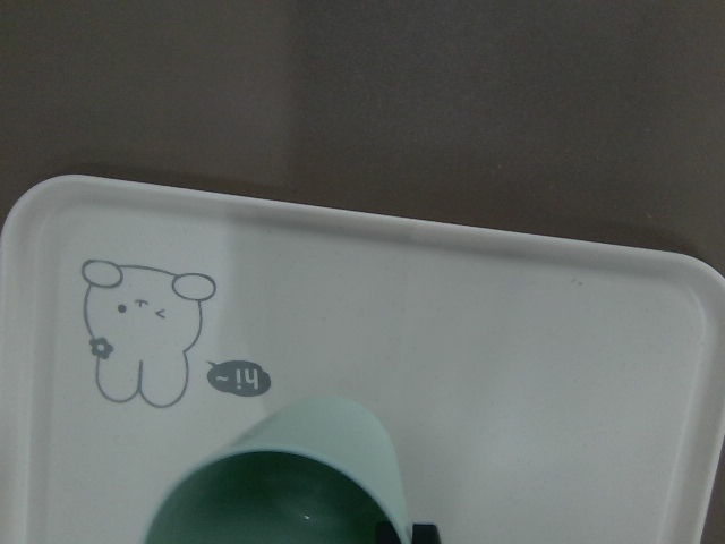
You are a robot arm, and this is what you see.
- How far away from the viewer does pixel x=20, y=348 sit?
- 23.3 cm
- Along the viewing direction, how far away is pixel x=245, y=229?
- 22.6 cm
- How far does pixel x=184, y=325 lie from the point of view of this shot?
- 23.3 cm
- How far into the scene is pixel x=64, y=95, counting from the camera?
- 22.6 cm
- I'd like the distance from the camera to pixel x=546, y=220.
- 22.2 cm
- What is the true 3D distance from pixel x=280, y=95 to pixel x=24, y=76?
- 11.3 cm
- Would pixel x=280, y=95 be more than 30 cm from the camera in this shot? (Y/N)
- N
